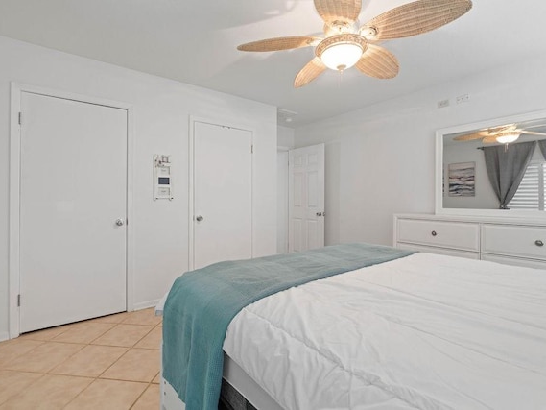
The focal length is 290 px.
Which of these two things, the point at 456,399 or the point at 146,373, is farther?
the point at 146,373

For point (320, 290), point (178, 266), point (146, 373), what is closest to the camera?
point (320, 290)

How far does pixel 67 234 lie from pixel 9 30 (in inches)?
65.2

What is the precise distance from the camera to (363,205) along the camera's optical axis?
4105 mm

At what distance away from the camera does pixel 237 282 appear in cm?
127

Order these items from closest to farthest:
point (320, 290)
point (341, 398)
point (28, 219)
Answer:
point (341, 398), point (320, 290), point (28, 219)

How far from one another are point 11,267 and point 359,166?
3.96 meters

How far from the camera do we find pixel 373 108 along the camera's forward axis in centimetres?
394

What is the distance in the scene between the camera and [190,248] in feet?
10.7

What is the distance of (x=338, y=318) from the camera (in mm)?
938

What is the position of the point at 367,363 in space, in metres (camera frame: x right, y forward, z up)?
(0.23, 0.71, -0.38)

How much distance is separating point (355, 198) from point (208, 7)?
304 centimetres

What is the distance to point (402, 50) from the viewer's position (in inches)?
99.6

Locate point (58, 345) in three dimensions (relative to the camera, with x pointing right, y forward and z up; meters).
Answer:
(-1.66, 2.20, -1.08)

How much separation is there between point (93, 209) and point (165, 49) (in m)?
1.58

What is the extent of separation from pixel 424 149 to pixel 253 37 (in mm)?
2337

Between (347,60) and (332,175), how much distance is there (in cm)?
284

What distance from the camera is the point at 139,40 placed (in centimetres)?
234

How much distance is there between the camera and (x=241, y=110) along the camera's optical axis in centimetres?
368

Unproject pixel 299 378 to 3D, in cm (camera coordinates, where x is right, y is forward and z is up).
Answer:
(7, 76, -45)

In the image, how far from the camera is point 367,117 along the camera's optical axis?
403cm

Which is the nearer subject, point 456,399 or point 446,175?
point 456,399

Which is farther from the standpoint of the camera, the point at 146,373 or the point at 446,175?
the point at 446,175
